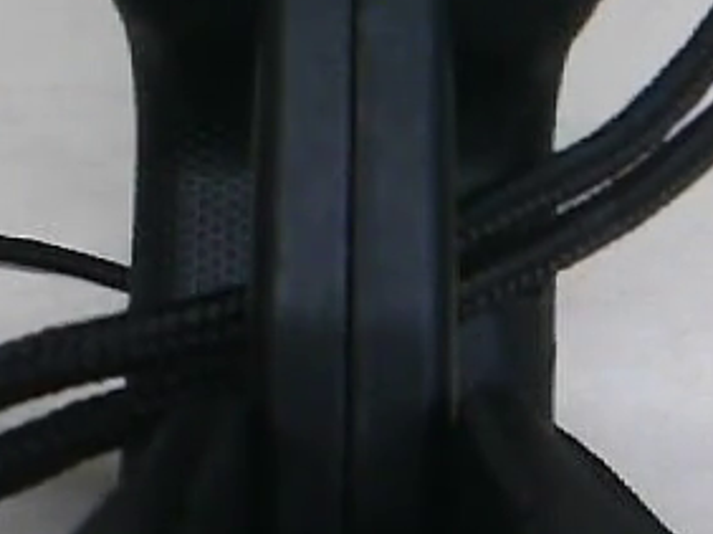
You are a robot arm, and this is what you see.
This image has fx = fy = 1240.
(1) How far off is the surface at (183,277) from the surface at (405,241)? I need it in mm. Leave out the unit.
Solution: 37
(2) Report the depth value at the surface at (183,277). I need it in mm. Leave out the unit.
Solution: 143
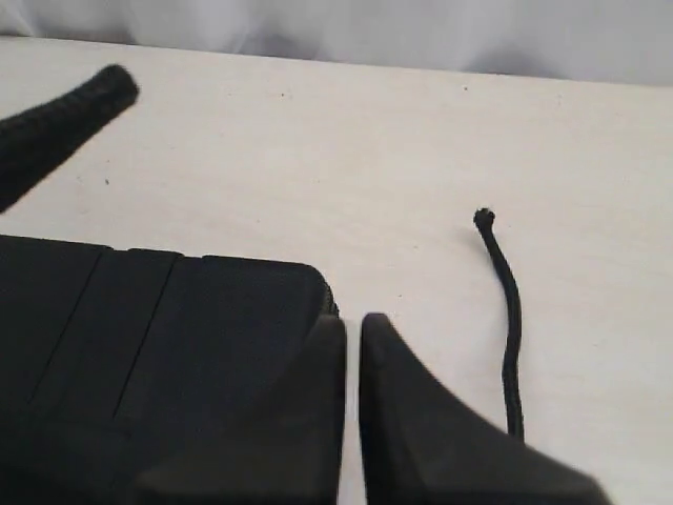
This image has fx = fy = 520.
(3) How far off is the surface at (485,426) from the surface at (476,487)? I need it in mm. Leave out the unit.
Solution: 19
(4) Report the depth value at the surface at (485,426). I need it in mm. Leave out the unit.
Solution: 71
